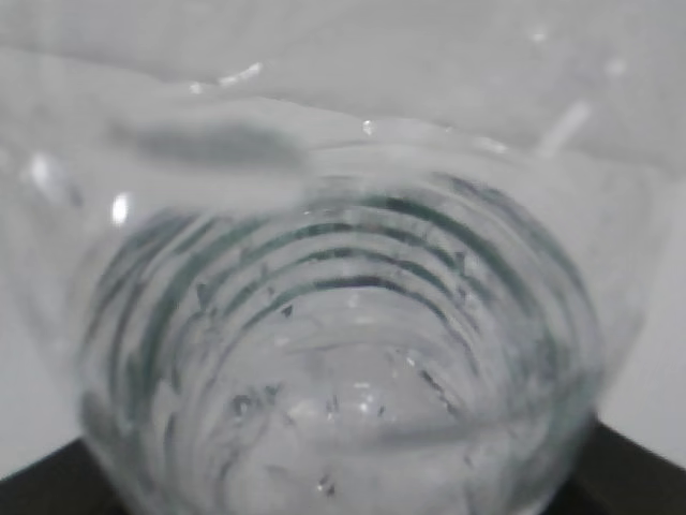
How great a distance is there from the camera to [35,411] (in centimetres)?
23.6

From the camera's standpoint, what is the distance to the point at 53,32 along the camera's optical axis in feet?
1.839

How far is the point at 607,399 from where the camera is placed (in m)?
0.245

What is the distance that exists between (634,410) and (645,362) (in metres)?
0.033

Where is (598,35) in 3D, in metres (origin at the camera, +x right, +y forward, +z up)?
(0.193, 0.405, 0.154)

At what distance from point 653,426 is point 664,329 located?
66mm

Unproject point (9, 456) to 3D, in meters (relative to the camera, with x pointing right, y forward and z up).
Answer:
(-0.139, 0.219, -0.090)

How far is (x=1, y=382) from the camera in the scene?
24.8 centimetres

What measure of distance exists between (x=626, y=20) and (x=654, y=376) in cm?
27.1

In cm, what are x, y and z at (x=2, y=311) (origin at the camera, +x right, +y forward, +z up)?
(-18.5, 28.6, -4.0)

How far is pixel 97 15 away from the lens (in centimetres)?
54.8

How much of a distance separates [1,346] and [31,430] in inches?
2.39

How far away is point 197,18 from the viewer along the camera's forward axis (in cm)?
50.1

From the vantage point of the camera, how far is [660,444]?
226 mm

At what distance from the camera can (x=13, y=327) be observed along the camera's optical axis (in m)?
0.277

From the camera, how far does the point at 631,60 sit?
404 millimetres
